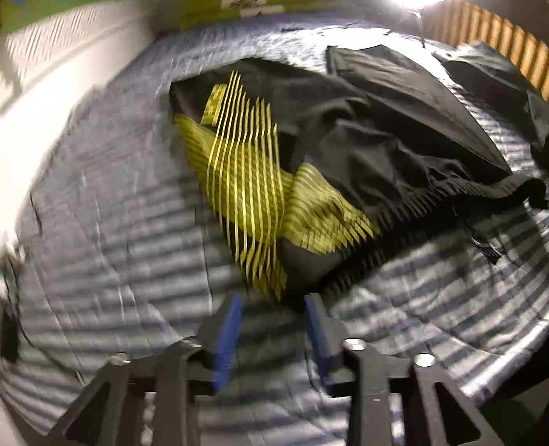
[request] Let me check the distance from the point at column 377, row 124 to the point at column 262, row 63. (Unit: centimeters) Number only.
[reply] 28
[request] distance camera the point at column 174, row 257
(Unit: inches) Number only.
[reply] 8
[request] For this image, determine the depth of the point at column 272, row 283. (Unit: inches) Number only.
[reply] 7
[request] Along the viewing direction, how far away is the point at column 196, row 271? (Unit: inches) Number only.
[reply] 8
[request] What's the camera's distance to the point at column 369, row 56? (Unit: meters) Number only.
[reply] 0.41
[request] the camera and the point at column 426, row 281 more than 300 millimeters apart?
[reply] no
